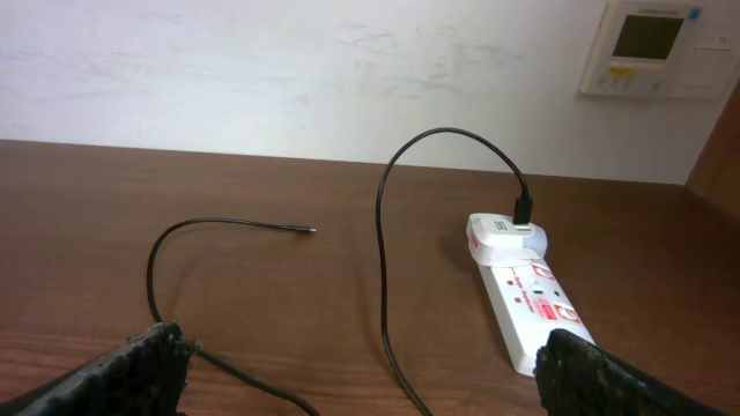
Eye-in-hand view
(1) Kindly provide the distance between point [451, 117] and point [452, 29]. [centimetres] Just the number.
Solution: 12.8
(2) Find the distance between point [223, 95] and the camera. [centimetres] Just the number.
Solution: 57.8
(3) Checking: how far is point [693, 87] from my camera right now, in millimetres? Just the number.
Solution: 565
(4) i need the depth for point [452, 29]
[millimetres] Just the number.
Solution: 532
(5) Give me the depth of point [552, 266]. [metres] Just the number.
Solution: 0.419
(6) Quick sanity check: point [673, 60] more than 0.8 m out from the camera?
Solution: no
